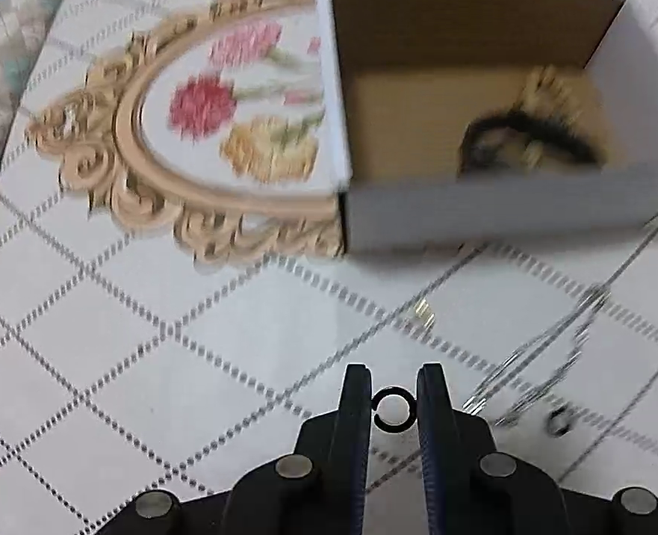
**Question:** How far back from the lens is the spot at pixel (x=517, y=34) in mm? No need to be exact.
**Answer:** 225 millimetres

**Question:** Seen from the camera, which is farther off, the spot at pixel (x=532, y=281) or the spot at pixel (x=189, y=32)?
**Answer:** The spot at pixel (x=189, y=32)

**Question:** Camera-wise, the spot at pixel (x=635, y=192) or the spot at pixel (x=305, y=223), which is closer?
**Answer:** The spot at pixel (x=635, y=192)

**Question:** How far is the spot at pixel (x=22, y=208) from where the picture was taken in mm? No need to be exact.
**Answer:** 241 millimetres

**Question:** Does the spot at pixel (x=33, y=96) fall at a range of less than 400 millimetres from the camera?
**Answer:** Yes

